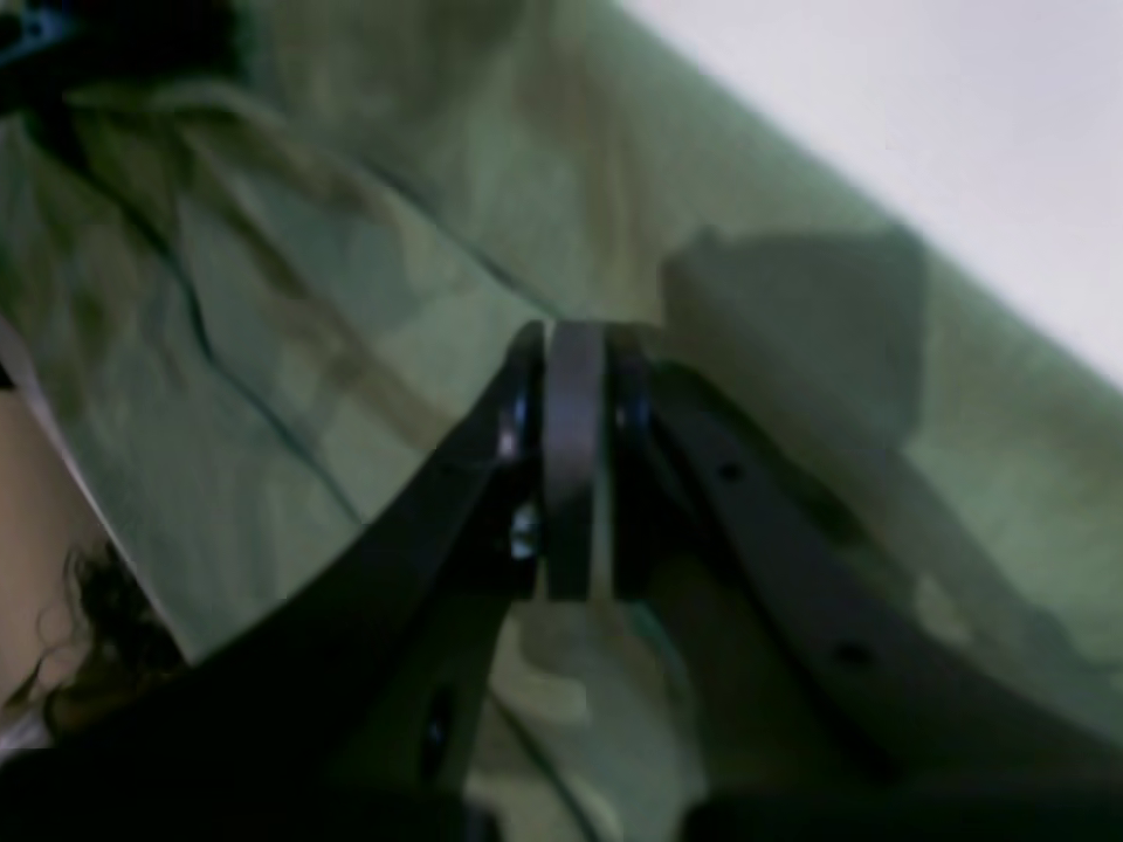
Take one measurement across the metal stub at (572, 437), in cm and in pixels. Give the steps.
Physical span ≈ 4.3 cm
Edge pixels: (566, 599), (577, 322)
Apparent span = √((577 - 566)² + (599 - 322)²) = 277 px
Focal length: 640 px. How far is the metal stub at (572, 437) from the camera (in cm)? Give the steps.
Depth = focal length · physical span / apparent span = 640 · 4.3 / 277 = 9.9 cm
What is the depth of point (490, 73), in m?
0.146
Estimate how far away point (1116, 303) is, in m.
0.098
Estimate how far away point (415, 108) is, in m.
0.158
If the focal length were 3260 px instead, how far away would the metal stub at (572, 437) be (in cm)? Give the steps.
Depth = focal length · physical span / apparent span = 3260 · 4.3 / 277 = 50.6 cm
